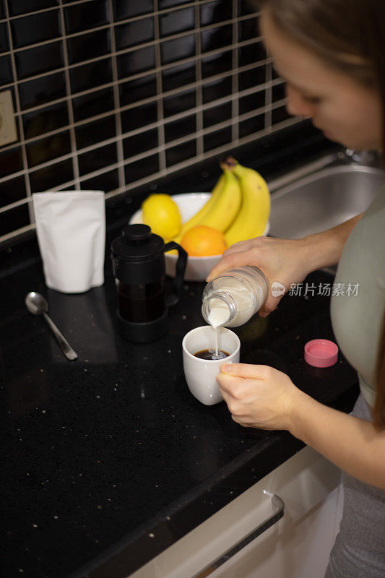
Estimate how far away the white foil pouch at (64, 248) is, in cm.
128.3
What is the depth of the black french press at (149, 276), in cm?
117.1
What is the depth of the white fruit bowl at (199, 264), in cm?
133.9
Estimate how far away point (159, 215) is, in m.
1.399
